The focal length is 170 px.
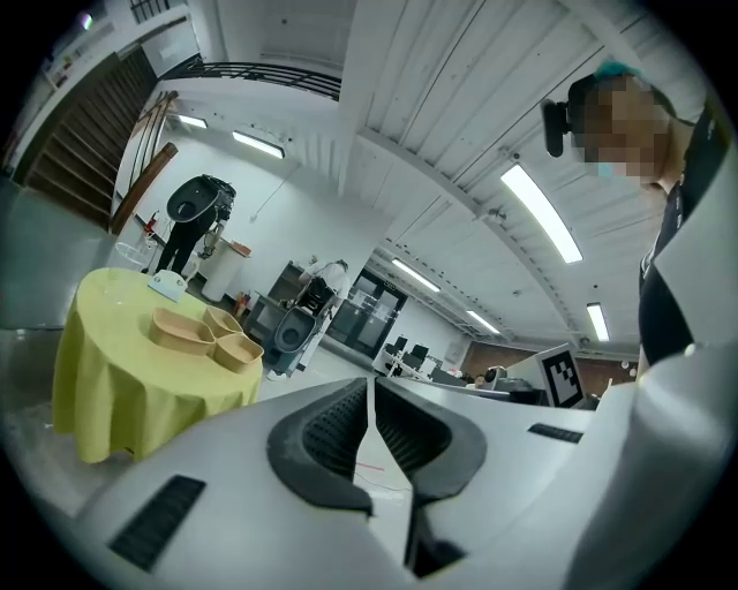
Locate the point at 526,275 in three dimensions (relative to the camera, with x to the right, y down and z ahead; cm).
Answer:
(254.5, -33.7, 226.0)

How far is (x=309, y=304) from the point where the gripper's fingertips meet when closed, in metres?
1.803

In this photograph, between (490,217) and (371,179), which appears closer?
(490,217)

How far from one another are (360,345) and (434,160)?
4.191m

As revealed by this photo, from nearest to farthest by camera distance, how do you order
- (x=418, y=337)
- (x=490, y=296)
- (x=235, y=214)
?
(x=235, y=214), (x=490, y=296), (x=418, y=337)

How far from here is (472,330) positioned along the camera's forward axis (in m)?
4.977

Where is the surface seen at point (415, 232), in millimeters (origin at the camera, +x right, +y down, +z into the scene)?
(820, -1138, 2916)

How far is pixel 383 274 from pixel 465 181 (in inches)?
123.51

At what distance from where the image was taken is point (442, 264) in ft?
11.101

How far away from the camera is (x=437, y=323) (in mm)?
4903

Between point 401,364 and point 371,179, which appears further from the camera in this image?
point 401,364

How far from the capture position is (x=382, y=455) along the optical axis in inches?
51.84

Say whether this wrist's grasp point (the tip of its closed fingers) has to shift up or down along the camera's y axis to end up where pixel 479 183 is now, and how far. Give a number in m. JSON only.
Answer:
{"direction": "up", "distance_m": 1.276}

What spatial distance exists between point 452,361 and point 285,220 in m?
5.610

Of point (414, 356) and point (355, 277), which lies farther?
point (414, 356)

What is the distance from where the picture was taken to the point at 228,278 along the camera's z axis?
186.0cm

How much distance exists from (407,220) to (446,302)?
8.397ft

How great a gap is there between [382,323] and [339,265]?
3.017 metres

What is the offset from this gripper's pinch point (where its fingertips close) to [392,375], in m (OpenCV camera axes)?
(0.589, 1.937, 4.078)

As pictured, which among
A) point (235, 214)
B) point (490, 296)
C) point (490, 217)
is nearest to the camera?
point (490, 217)

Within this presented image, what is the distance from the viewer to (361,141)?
1.512 m

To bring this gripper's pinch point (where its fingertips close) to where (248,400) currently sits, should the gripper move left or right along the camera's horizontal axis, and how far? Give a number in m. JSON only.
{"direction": "left", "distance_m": 0.327}

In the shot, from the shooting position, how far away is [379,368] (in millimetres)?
4604

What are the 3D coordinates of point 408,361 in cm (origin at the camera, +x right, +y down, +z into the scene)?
(85.3, 139.2, 358.2)

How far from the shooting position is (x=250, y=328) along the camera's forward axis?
7.019ft

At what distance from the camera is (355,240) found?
106.74 inches

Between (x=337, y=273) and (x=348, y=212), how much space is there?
1415mm
